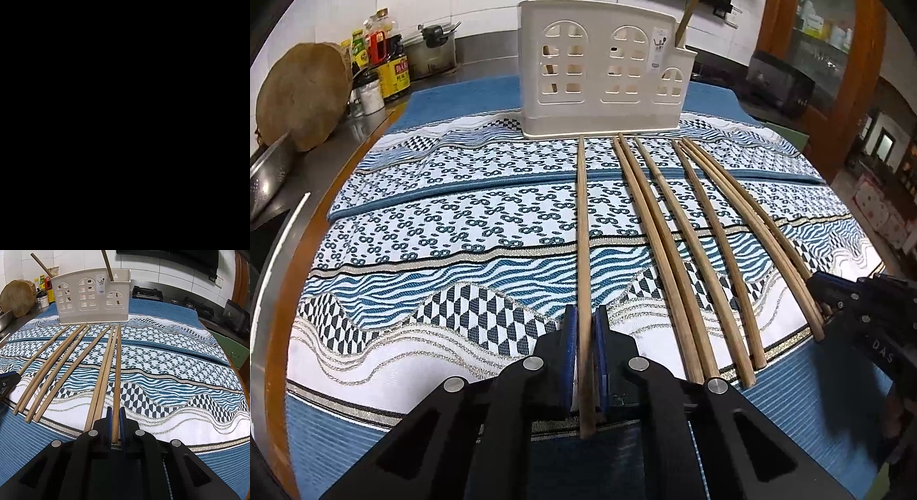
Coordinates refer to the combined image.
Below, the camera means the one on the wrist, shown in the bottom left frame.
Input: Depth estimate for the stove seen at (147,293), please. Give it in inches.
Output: 25.7 in.
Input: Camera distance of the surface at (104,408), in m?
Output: 0.130 m.
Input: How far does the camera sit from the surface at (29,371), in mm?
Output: 158 mm.
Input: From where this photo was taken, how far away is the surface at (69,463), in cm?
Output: 4.3 cm.
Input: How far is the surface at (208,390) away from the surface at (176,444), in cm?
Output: 13.8 cm.
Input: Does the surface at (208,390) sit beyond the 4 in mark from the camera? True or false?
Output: True.
